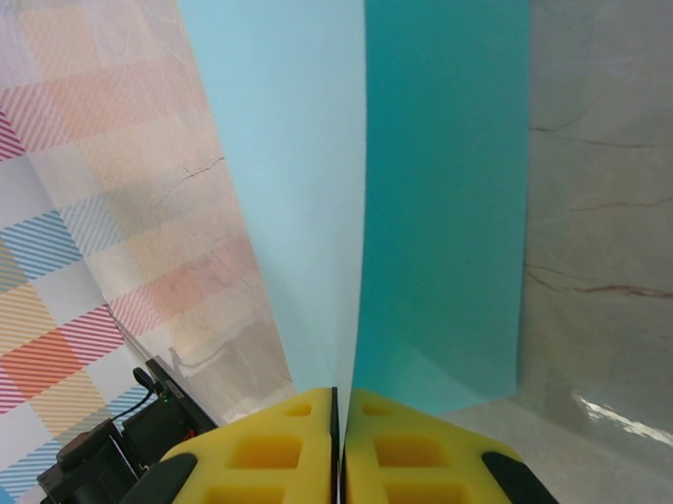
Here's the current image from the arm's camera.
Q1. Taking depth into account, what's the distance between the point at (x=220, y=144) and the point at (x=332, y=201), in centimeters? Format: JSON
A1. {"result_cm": 5.3}

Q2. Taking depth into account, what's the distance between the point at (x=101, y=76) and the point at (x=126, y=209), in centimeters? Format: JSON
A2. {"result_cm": 10.2}

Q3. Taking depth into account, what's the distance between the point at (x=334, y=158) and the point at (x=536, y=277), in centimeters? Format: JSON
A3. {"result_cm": 5.0}

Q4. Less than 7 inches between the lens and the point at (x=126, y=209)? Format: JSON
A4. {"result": false}

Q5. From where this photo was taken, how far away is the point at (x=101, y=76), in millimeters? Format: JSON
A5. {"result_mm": 191}

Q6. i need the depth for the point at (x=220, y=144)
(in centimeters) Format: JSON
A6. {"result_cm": 13.5}

